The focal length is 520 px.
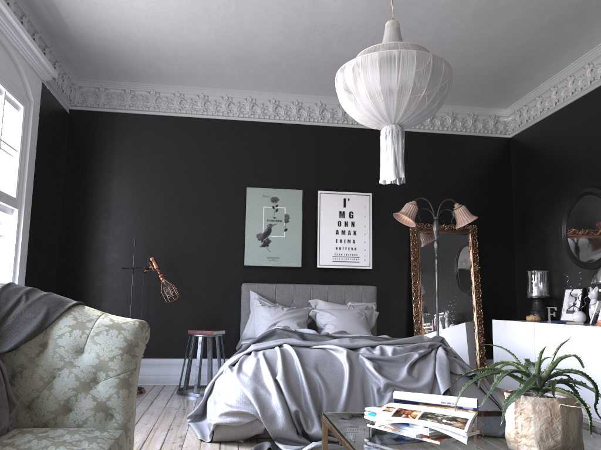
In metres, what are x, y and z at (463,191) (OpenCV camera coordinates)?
(2.33, -0.62, 7.45)

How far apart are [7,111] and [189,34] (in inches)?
78.7

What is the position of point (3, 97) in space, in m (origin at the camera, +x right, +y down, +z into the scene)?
(-2.66, -1.24, 4.67)

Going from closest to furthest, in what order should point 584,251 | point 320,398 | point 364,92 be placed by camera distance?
point 364,92, point 320,398, point 584,251

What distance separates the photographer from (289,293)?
6.75 meters

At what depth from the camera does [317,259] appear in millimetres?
6977

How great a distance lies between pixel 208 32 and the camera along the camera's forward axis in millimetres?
5562

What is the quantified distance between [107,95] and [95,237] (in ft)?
6.19

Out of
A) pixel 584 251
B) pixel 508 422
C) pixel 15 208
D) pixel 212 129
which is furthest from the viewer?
pixel 212 129

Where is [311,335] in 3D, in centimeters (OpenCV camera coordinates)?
(10, 92, 476)

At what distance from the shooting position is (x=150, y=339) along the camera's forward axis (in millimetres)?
6597

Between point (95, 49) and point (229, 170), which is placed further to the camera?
point (229, 170)

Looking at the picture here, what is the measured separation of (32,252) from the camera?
5.72m

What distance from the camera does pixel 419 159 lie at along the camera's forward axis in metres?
7.42

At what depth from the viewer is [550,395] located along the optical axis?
72.2 inches

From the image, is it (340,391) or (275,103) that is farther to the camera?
(275,103)

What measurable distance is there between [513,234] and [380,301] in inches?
87.4

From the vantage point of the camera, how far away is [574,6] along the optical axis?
4.96m

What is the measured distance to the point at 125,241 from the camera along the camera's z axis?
6.70 meters

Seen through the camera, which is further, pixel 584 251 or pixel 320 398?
pixel 584 251

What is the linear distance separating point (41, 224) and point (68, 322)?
12.3 ft

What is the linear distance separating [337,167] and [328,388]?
385cm

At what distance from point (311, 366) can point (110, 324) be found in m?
1.87
